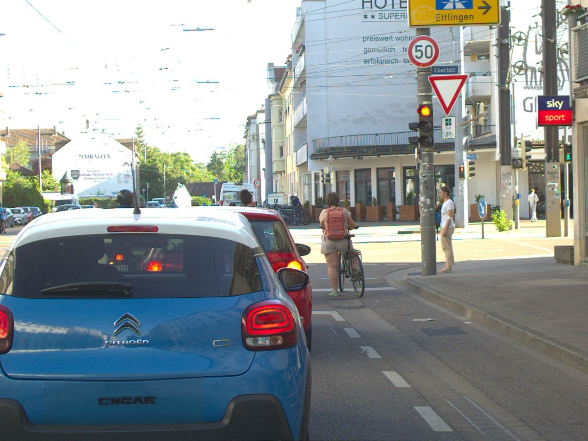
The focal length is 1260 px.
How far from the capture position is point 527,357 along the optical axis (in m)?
12.0

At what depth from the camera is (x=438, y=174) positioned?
69208 millimetres

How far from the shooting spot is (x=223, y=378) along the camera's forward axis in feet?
18.4

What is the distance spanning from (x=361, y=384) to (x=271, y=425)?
5.07 m

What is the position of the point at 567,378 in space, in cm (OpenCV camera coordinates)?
(230, 132, 1057)

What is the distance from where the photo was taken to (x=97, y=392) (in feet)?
18.2

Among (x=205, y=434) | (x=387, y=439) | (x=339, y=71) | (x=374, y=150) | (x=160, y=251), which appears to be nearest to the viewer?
(x=205, y=434)

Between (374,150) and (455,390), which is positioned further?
(374,150)

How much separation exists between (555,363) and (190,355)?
21.9 feet

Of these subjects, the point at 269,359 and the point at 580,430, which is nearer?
the point at 269,359

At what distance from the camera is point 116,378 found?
18.2 ft

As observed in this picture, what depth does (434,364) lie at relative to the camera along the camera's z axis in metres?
12.1

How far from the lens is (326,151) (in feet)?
243

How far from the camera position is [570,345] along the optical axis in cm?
1189

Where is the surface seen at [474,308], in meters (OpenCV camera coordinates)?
(2.34, 1.13, 16.27)

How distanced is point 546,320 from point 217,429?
9.18 metres

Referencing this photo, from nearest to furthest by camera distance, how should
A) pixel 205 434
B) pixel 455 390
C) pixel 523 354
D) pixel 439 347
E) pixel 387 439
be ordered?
pixel 205 434
pixel 387 439
pixel 455 390
pixel 523 354
pixel 439 347

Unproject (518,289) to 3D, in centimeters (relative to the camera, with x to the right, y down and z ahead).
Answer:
(331, 100, 1855)

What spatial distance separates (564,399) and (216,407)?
183 inches

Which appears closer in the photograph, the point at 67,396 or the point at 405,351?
the point at 67,396

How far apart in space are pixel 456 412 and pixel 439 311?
8059 mm

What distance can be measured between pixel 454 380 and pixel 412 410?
67.8 inches

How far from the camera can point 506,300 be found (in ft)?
55.7
